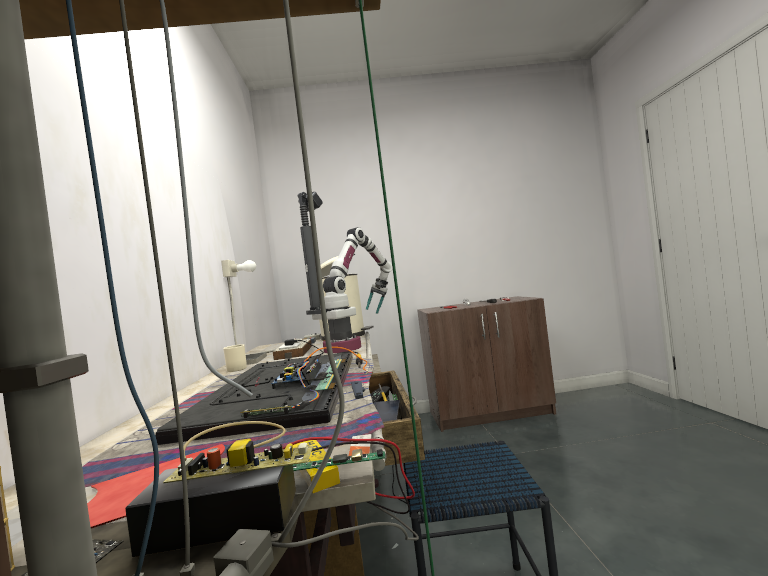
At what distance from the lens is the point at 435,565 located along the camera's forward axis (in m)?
1.31

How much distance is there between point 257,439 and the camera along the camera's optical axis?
705mm

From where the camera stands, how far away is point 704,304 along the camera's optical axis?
218.7 cm

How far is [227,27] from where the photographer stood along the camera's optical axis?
2.08m

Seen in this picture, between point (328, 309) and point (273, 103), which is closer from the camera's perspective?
point (328, 309)

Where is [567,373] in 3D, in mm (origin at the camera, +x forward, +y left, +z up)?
(2885, -1460, -680)

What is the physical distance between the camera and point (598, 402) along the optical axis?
2580 millimetres

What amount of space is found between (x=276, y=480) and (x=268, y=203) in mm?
2585

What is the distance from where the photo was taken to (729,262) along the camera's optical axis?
2007mm

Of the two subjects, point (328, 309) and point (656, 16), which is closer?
point (328, 309)

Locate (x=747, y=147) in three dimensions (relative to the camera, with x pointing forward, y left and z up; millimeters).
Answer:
(1844, -1849, 714)

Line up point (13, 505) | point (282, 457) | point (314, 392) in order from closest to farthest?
point (282, 457)
point (13, 505)
point (314, 392)

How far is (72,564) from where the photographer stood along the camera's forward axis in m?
0.19

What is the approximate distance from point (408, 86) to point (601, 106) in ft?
4.97

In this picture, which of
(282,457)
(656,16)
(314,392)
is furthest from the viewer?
(656,16)

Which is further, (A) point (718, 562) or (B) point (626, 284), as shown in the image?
(B) point (626, 284)

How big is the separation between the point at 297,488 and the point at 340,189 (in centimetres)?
249.9

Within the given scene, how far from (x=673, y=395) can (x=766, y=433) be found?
584mm

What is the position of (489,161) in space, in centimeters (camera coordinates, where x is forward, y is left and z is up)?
(284.1, -82.6, 99.1)

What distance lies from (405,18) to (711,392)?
293.6 centimetres

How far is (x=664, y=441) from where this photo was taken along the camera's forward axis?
1949 millimetres

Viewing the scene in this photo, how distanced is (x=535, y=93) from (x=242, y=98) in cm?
221.4

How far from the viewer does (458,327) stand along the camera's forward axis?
7.887 ft
